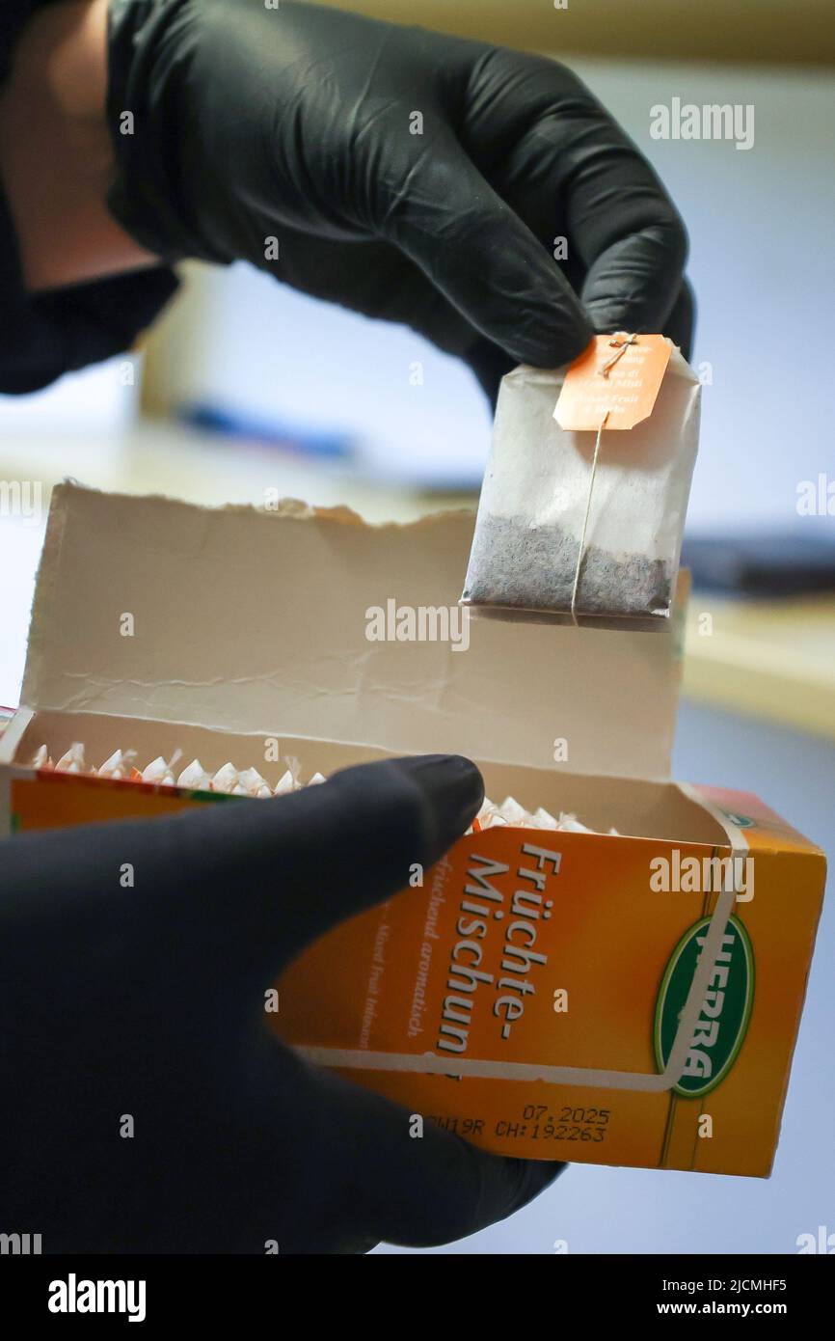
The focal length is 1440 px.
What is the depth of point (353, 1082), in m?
0.282
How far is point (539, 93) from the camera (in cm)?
35.2
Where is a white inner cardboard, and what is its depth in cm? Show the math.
Pixel: (312, 640)
Edge pixels: (40, 581), (672, 710)
Span in the image = √((672 − 40)² + (710 − 581)²) = 645 px
Real span ≈ 15.9 cm
Distance = focal length × real span / span in the image = 1440 × 15.9 / 645 = 35.5 cm
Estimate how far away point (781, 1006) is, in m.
0.280
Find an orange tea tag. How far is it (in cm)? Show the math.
Pixel: (612, 382)
Edge pixels: (559, 425), (666, 340)
Span in the image = √((666 − 559)² + (425 − 340)²) = 137 px
Real span ≈ 2.9 cm
Distance = focal length × real span / span in the image = 1440 × 2.9 / 137 = 30.5 cm
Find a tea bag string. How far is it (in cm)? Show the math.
Pixel: (601, 426)
Edge pixels: (574, 622), (625, 336)
Span in the image = √((625 − 574)² + (622 − 336)²) = 291 px
Real span ≈ 6.1 cm
Distance = focal length × real span / span in the image = 1440 × 6.1 / 291 = 30.2 cm
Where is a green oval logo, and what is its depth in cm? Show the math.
Pixel: (714, 1007)
Edge pixels: (689, 1097), (729, 917)
Span in the image = √((729 − 689)² + (1097 − 917)²) = 184 px
Real span ≈ 3.6 cm
Distance = focal length × real span / span in the image = 1440 × 3.6 / 184 = 28.2 cm
